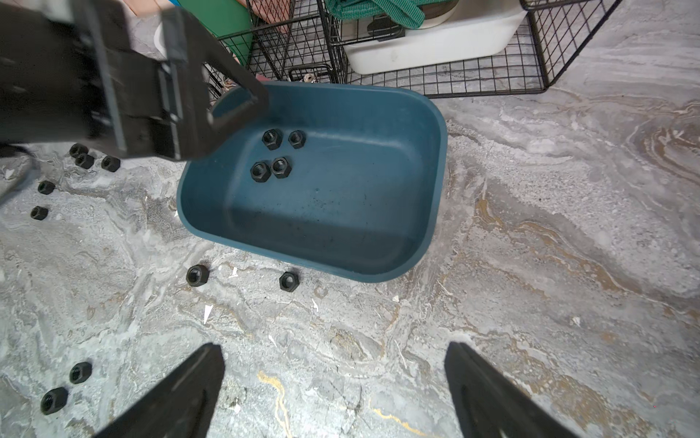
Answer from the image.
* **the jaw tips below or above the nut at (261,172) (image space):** below
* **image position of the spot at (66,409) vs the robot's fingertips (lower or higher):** lower
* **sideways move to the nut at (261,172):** left: 9.7 centimeters
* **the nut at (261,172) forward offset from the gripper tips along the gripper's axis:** 23.3 centimeters
